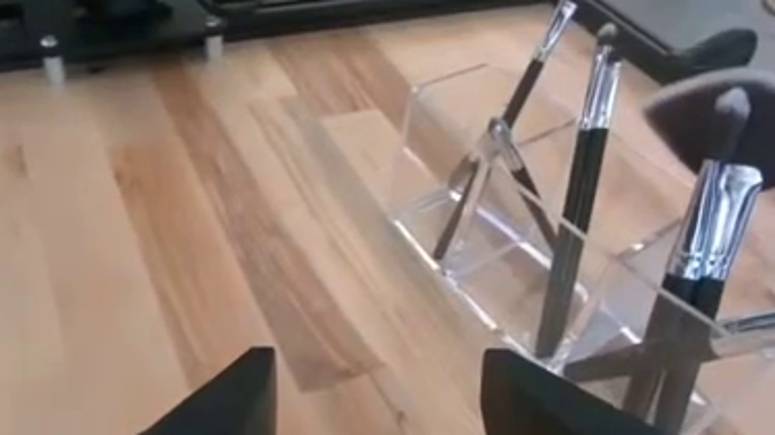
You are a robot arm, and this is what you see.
Sideways bump of the silver ferrule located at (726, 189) with the gripper: trailing edge is right or left, camera view?
left
To put the silver ferrule dead centre, is aiming the camera a bit more to the right the correct fix?
yes
